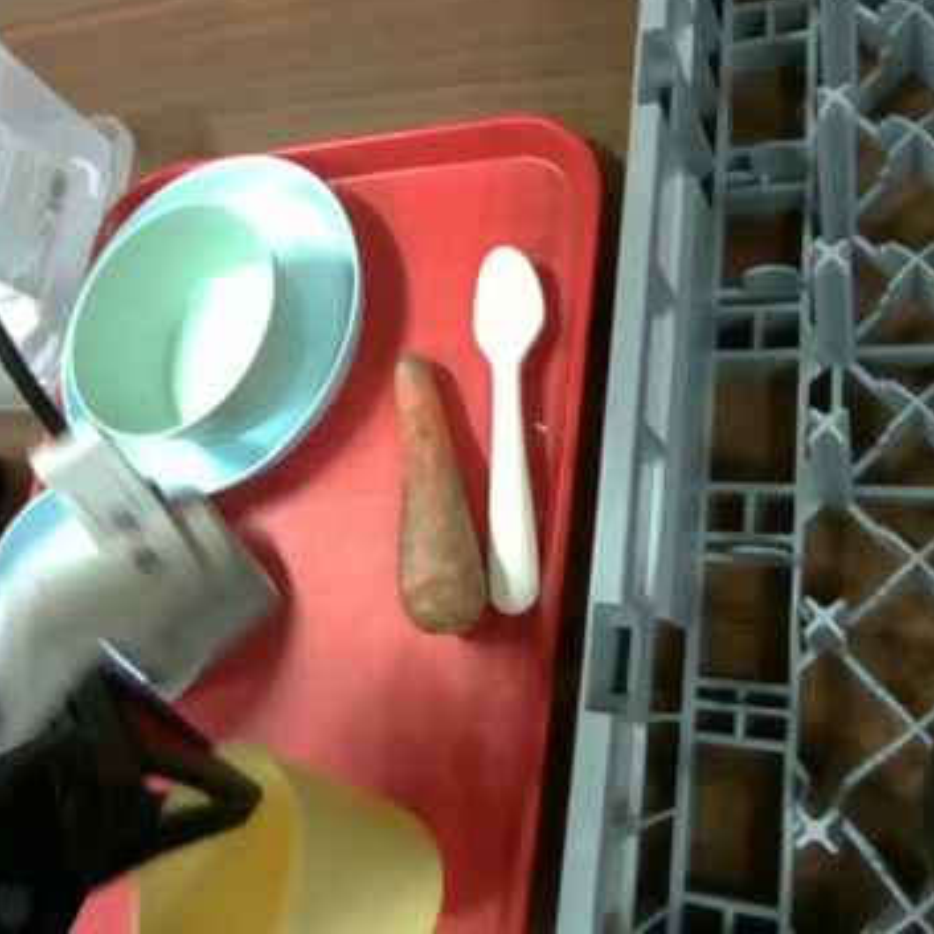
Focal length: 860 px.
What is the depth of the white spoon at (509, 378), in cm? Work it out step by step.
Real size ≈ 16.0 cm
Opposite edges: (509, 247), (509, 612)
Apparent size = 612 - 247 = 365 px
Distance from the camera = focal length × real size / apparent size = 860 × 16.0 / 365 = 37.7 cm
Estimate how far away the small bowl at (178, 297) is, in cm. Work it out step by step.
Real size ≈ 11.8 cm
Opposite edges: (134, 435), (208, 205)
Apparent size = √((208 - 134)² + (435 - 205)²) = 242 px
Distance from the camera = focal length × real size / apparent size = 860 × 11.8 / 242 = 41.9 cm
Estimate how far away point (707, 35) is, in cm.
35.0
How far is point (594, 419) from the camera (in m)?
0.36
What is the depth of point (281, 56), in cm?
49.6
